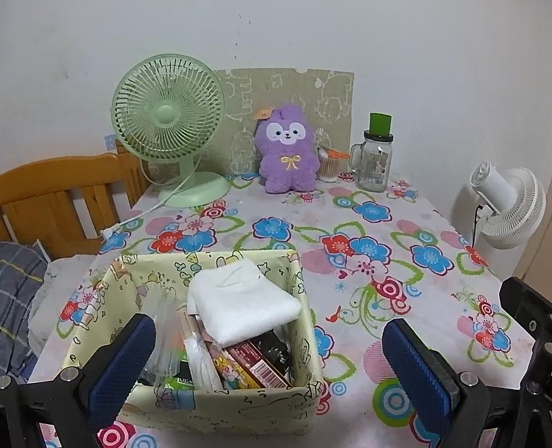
In camera coordinates, the point at [357, 64] has a depth of 607 mm.
The straight-line distance between the point at [95, 325] and the point at [71, 247] is 790 mm.
Out of the point at [95, 325] and the point at [129, 135], closest to the camera is the point at [95, 325].
